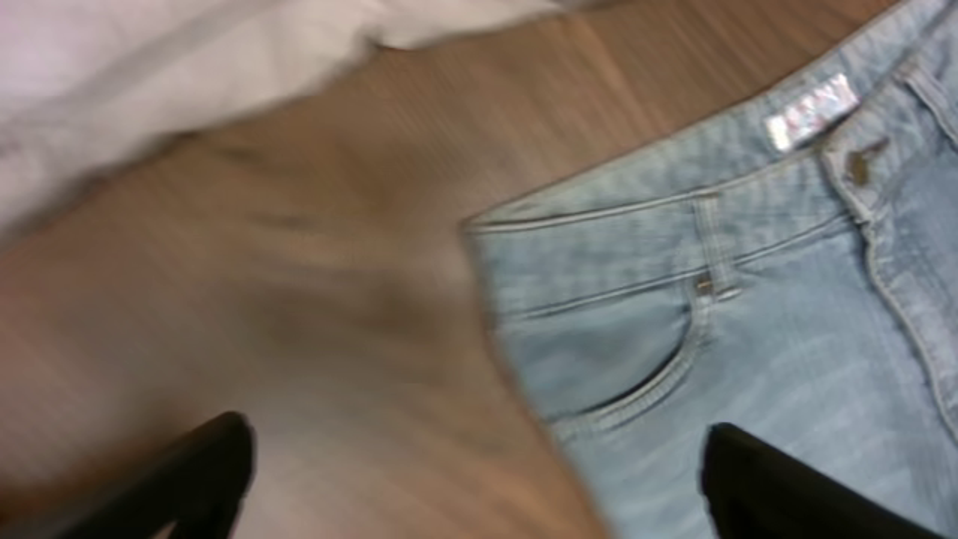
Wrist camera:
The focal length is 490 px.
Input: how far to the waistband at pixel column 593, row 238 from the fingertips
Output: The gap is 16.0 centimetres.
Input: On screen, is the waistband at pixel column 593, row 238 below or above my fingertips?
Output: The waistband at pixel column 593, row 238 appears above the fingertips in the image.
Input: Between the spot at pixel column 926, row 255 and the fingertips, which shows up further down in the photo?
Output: The fingertips are further down in the photo.
